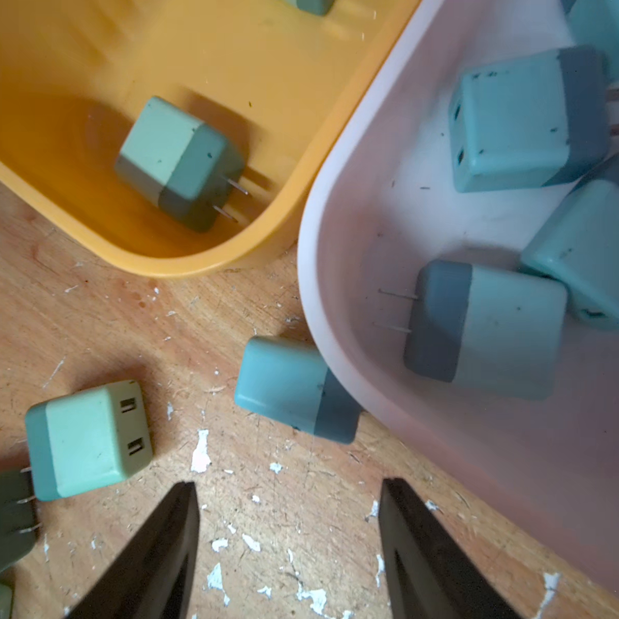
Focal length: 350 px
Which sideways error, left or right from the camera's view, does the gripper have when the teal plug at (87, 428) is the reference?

Right

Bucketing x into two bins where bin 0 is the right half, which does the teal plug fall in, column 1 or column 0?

Column 1

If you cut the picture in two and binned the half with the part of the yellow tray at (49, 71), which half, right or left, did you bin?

Left

